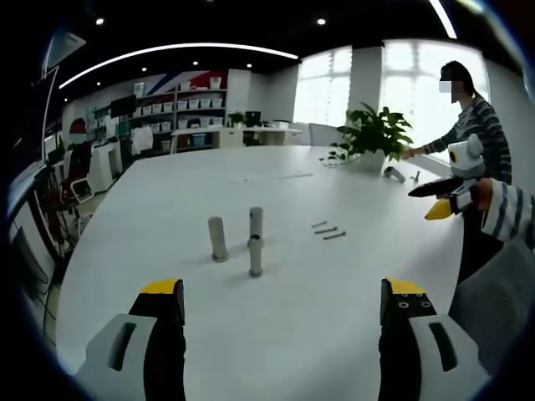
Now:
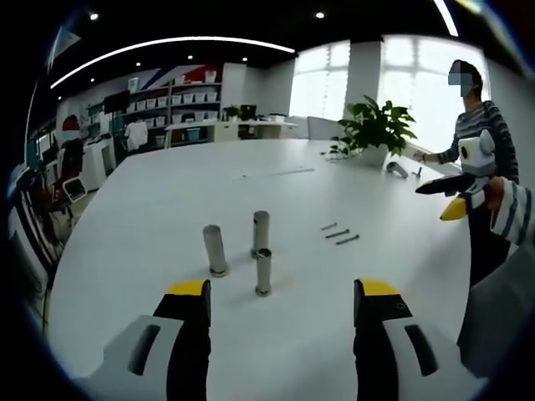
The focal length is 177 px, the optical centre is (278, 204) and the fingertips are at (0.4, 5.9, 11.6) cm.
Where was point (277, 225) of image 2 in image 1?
[272, 221]
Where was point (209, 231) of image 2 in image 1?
[213, 222]
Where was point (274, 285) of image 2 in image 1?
[265, 269]
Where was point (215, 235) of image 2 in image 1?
[217, 225]
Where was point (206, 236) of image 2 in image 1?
[210, 227]
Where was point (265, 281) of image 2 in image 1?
[257, 266]
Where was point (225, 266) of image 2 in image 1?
[225, 252]
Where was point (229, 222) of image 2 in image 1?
[230, 218]
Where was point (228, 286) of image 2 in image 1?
[226, 270]
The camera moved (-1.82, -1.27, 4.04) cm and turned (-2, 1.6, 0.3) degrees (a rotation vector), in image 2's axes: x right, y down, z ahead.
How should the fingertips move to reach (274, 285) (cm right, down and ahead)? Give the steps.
In image 1: (265, 269)
Lens distortion: too large to triangulate
Depth by eye ≈ 19.3 cm
Right of the camera ≈ -0.5 cm
Down from the camera ≈ 9.6 cm
Offset = (right, down, depth) - fingertips = (-0.5, 9.6, 19.3) - (0.4, 5.9, 11.6) = (-0.9, 3.7, 7.7) cm
Between the fingers? no
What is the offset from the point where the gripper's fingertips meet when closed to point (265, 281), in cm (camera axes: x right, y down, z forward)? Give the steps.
In image 1: (257, 266)
Lens distortion: too large to triangulate
Depth by eye ≈ 16.9 cm
Right of the camera ≈ -1.4 cm
Down from the camera ≈ 8.0 cm
Offset = (right, down, depth) - fingertips = (-1.4, 8.0, 16.9) - (0.4, 5.9, 11.6) = (-1.8, 2.1, 5.3) cm
Between the fingers? no
